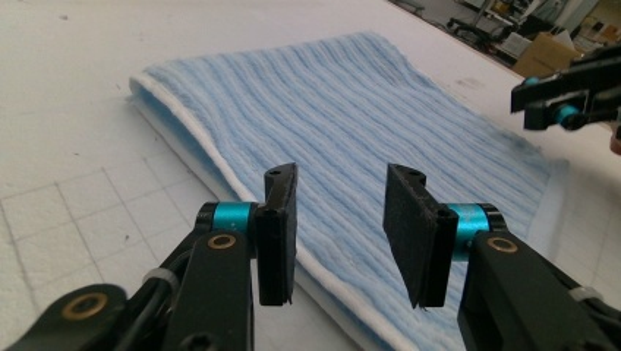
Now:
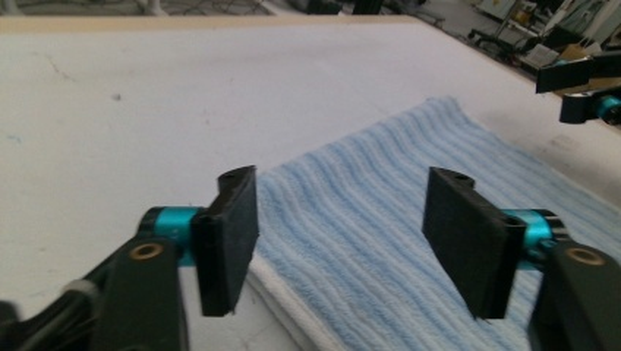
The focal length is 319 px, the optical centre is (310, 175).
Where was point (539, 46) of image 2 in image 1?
[514, 34]
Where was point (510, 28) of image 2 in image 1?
[488, 18]
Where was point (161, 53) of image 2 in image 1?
out of view
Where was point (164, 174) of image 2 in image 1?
[99, 67]
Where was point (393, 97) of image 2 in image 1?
[317, 39]
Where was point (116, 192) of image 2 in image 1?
[57, 72]
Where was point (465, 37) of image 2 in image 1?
[444, 25]
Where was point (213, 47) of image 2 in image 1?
out of view
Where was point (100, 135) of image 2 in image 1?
[47, 39]
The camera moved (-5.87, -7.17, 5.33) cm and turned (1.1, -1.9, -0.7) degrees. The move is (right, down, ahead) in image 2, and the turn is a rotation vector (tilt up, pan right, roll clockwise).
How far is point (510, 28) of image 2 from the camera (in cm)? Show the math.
In image 1: (488, 18)
Lens distortion: small
With the camera's turn undone = (488, 18) rotated by (-1.1, 1.9, 0.7) degrees = (502, 25)
Parallax in x = 502 − 510 = -8 px, too small to triangulate
Depth ≈ 342.4 cm
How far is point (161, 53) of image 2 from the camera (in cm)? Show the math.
In image 1: out of view, so can't triangulate
Depth ≈ 25.6 cm
